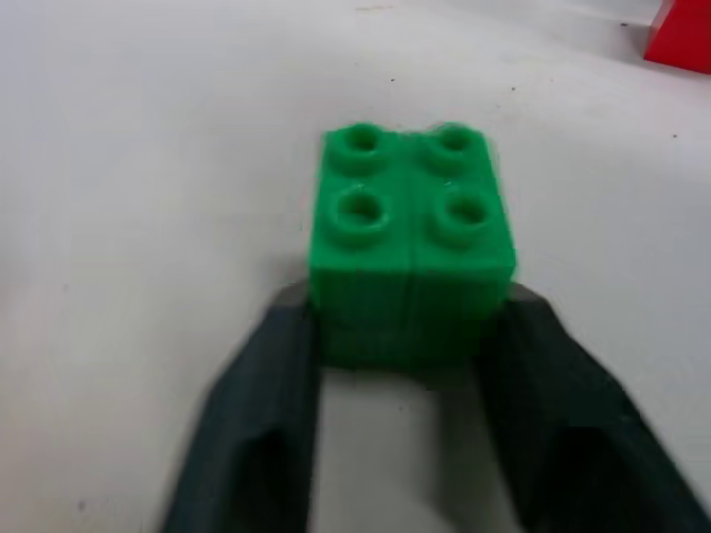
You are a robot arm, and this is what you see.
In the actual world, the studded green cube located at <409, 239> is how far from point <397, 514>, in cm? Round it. Roughly 5 cm
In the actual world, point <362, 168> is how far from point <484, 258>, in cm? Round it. Roughly 3 cm
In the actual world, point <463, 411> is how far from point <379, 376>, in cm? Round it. Roughly 2 cm
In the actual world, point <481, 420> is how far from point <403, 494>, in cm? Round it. Roughly 2 cm
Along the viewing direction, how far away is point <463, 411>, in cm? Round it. Roughly 9 cm
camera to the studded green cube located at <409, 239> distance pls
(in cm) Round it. Roughly 7 cm
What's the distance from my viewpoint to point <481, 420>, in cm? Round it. Roughly 9 cm
